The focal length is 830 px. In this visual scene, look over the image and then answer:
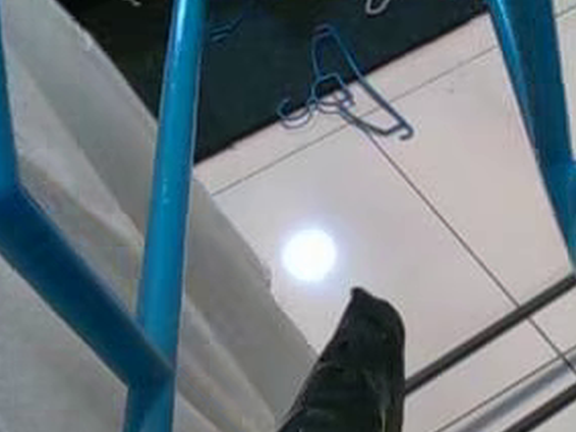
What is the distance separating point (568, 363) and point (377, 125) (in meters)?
0.455

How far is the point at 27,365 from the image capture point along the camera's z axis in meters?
0.167

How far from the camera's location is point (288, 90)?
1255 mm

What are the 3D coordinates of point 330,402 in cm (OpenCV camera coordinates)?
(0.4, 1.8, 7.8)

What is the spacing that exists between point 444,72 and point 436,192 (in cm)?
22.6

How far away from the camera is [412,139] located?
3.697 ft

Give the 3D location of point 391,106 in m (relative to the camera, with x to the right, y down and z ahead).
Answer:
(0.148, -0.154, 1.177)

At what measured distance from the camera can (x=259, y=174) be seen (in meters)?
1.168

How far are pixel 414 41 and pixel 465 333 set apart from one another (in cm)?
51.8

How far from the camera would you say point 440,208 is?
1.036 m

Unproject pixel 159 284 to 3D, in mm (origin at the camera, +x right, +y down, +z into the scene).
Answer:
(-23, 13, 159)

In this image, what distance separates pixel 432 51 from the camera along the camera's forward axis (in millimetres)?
1227

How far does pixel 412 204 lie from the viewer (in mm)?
1055

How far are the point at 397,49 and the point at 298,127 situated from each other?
0.652 feet

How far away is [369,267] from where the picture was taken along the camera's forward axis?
1012mm

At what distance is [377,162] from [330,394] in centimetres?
105.0

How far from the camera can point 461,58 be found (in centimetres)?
120.1
